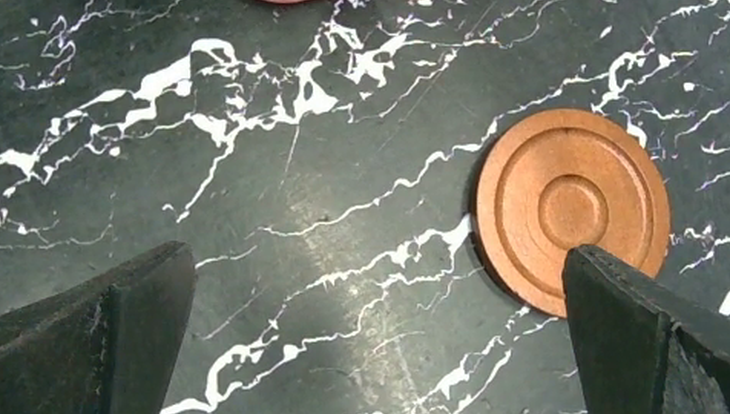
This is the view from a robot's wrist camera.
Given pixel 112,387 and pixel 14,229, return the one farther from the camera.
Pixel 14,229.
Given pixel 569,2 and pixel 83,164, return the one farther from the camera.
Pixel 569,2.
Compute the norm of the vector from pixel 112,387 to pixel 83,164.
22.1 centimetres.
